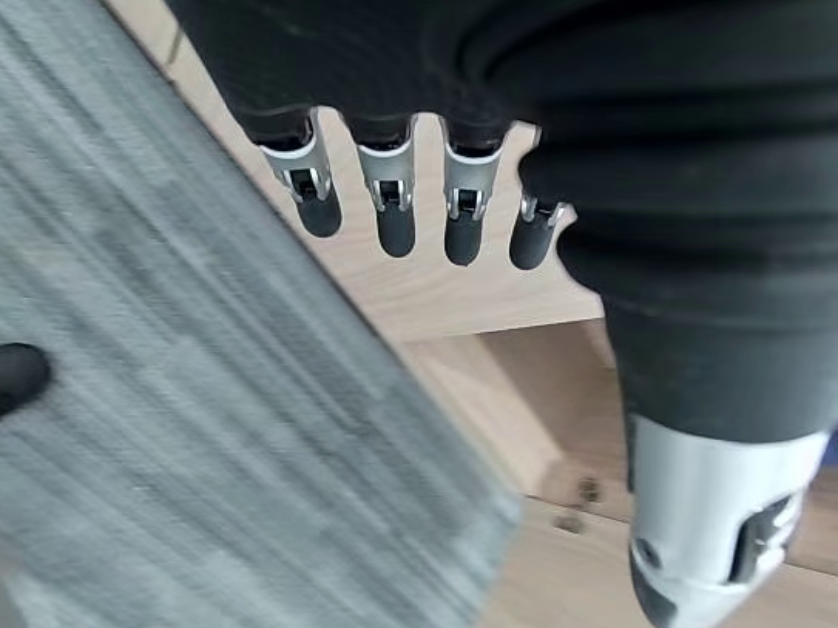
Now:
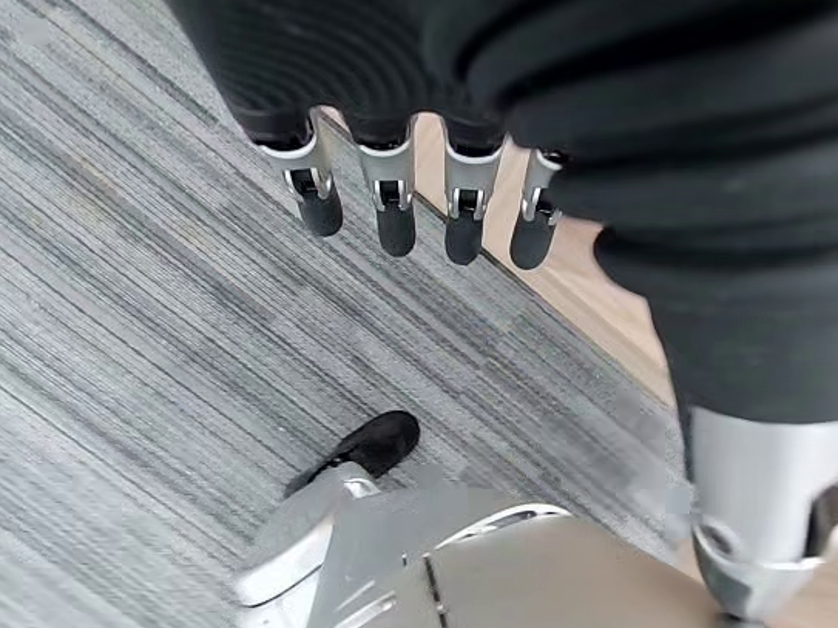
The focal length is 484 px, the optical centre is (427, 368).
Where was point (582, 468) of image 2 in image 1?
[422, 524]
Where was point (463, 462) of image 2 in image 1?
[324, 522]
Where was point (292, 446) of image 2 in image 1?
[147, 507]
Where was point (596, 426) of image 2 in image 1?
[438, 487]
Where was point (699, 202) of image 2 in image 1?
on the gripper
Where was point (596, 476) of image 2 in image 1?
[432, 530]
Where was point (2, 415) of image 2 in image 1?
out of view
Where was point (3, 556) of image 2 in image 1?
out of view
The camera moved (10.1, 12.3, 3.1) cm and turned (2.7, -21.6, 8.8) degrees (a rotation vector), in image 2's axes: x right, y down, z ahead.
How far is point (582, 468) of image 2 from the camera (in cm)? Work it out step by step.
In image 1: (422, 524)
Lens distortion: small
Corrected for the turn = (422, 524) rotated by (-2.7, 21.6, -8.8) degrees = (643, 548)
Parallax in y = 548 - 468 = 80 px
Pixels from centre = 548 - 368 = 180 px
Depth = (focal length * move down - pixels from centre * move ahead) / parallax = (484 * 12.3 - 180 * 3.1) / 80 = (5953.2 - 558) / 80 = 5395.2 / 80 = 67.4 cm
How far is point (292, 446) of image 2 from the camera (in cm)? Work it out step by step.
In image 1: (147, 507)
Lens distortion: small
Corrected for the turn = (147, 507) rotated by (-2.7, 21.6, -8.8) degrees = (375, 538)
Parallax in y = 538 - 446 = 92 px
Pixels from centre = 538 - 368 = 170 px
Depth = (focal length * move down - pixels from centre * move ahead) / parallax = (484 * 12.3 - 170 * 3.1) / 92 = (5953.2 - 527) / 92 = 5426.2 / 92 = 59.0 cm
